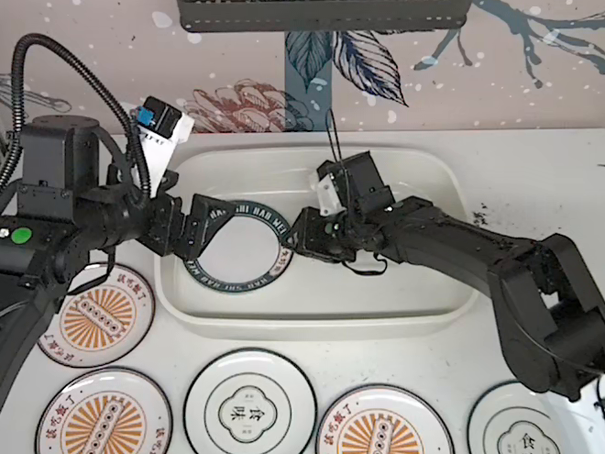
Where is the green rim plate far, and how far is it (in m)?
(241, 256), 1.047 m
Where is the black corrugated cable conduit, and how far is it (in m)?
(136, 144), 0.624 m
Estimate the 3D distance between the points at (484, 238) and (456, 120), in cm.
59.8
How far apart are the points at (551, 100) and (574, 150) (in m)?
0.10
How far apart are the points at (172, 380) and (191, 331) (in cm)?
7.4
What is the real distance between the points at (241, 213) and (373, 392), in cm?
36.3
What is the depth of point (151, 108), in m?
0.64
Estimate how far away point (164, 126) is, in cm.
64.0
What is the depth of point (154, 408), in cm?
90.4
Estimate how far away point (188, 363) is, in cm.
95.3
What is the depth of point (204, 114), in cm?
123.9
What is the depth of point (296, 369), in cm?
92.6
